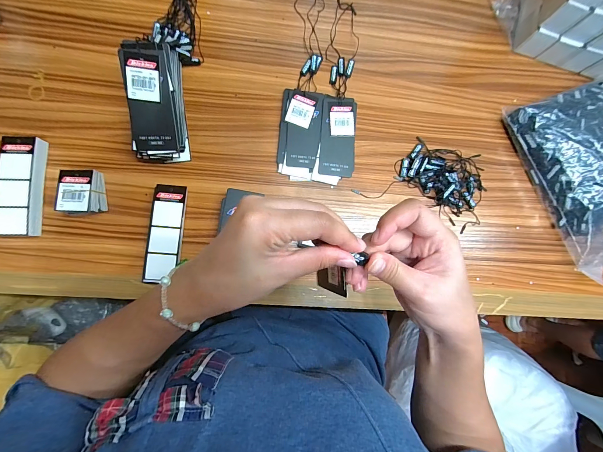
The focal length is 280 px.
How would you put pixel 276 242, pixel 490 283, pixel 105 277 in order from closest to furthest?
pixel 276 242 < pixel 105 277 < pixel 490 283

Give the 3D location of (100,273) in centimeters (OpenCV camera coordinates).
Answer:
(-25.3, 6.0, 34.9)

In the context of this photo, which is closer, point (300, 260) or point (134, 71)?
point (300, 260)

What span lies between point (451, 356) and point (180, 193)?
34.0cm

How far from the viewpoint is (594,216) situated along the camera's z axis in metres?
0.386

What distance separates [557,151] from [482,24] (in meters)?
0.234

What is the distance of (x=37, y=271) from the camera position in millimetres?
342

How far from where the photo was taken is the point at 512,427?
2.533 feet

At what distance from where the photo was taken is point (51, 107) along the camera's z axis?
36.3 cm

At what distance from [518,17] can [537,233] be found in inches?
13.94

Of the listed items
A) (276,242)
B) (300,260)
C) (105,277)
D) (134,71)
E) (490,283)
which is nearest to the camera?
(276,242)

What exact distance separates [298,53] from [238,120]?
0.136 metres

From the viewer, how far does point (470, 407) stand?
0.834 ft

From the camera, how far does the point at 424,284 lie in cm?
19.4

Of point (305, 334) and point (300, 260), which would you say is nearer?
point (300, 260)

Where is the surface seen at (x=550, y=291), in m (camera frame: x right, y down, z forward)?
(0.370, 0.098, 0.410)

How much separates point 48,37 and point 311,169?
0.399 m

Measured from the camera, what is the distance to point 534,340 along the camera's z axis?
129.2 centimetres

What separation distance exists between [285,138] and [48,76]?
325 mm

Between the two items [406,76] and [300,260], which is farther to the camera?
[406,76]

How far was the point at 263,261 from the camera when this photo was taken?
17.3 cm

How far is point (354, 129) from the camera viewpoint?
39.5 cm

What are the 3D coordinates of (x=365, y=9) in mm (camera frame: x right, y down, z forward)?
(99, -336, 427)
